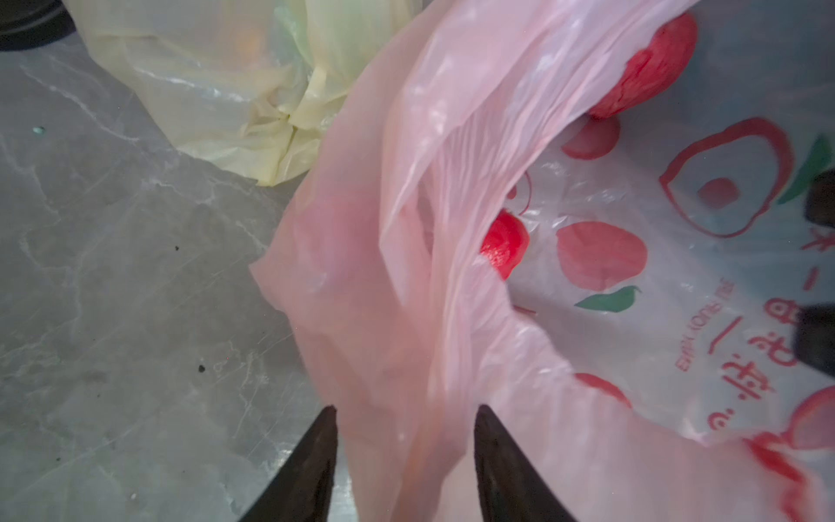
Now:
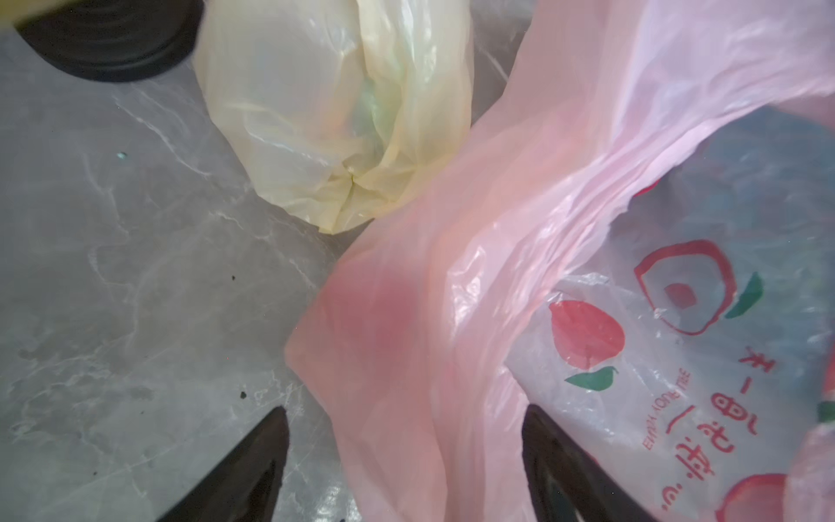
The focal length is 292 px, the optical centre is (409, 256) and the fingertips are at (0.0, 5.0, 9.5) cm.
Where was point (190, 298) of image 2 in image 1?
[133, 275]
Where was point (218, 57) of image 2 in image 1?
out of view
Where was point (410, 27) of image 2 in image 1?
out of view
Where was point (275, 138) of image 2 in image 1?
[171, 73]
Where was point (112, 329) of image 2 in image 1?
[56, 315]
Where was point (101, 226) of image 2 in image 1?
[28, 209]
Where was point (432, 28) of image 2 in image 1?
out of view
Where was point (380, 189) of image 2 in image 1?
[316, 125]
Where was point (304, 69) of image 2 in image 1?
out of view
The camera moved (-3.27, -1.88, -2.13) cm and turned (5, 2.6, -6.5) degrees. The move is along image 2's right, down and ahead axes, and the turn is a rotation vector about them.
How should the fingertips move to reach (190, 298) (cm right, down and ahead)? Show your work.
Same point in image 1: (133, 275)
Lens distortion: small
With the camera's turn undone = (133, 275) rotated by (-5, -2.6, 6.5) degrees = (103, 268)
Parallax in x = 103 − 190 = -87 px
Pixels from centre = 103 − 409 = -306 px
Depth = (focal length × move right − pixels from centre × move ahead) ÷ parallax = (292 × (-3.27) − (-306) × (-2.13)) ÷ (-87) = (-954.84 − 651.78) ÷ (-87) = -1606.62 ÷ (-87) = 18.5 cm
Right of the camera ≈ -13.9 cm
Down from the camera ≈ 2.5 cm
From the fingertips = (right, down, depth) − fingertips = (-13.9, 2.5, 18.5) − (0.0, 5.0, 9.5) = (-13.9, -2.5, 9.0) cm
Would the fingertips close on that exact spot? no
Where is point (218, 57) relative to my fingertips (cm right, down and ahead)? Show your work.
Same point in image 1: out of view, so can't triangulate
Depth ≈ 13.1 cm
Right of the camera ≈ -8.6 cm
Down from the camera ≈ -8.4 cm
From the fingertips = (right, down, depth) − fingertips = (-8.6, -8.4, 13.1) − (0.0, 5.0, 9.5) = (-8.6, -13.4, 3.6) cm
Would the fingertips close on that exact spot? no
